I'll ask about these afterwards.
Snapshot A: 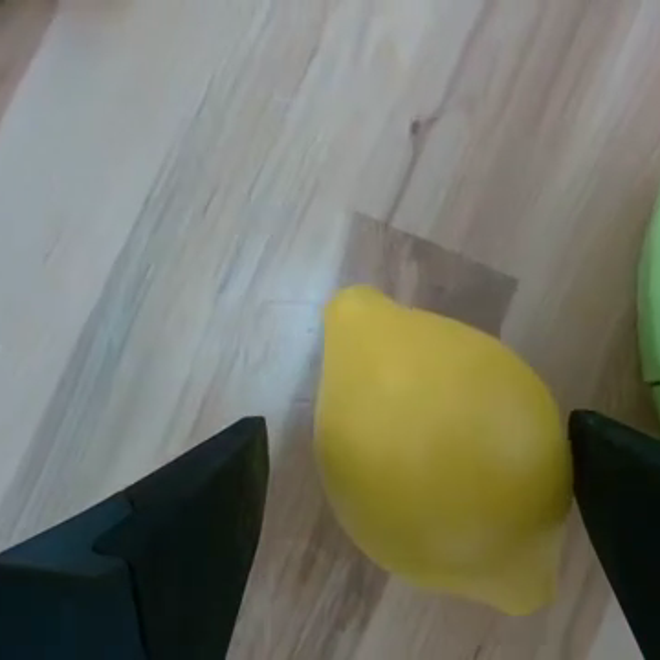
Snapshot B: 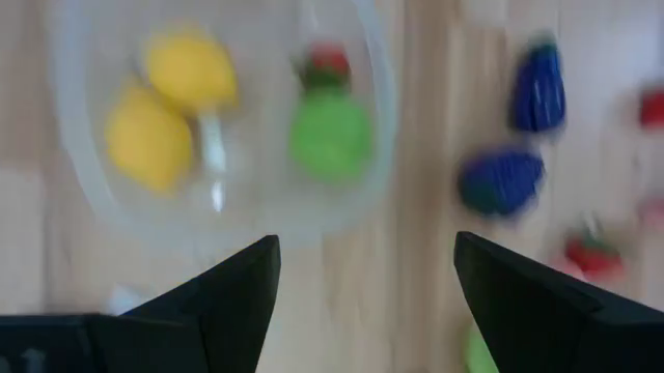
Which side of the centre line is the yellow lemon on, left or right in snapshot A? right
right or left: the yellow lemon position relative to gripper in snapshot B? left
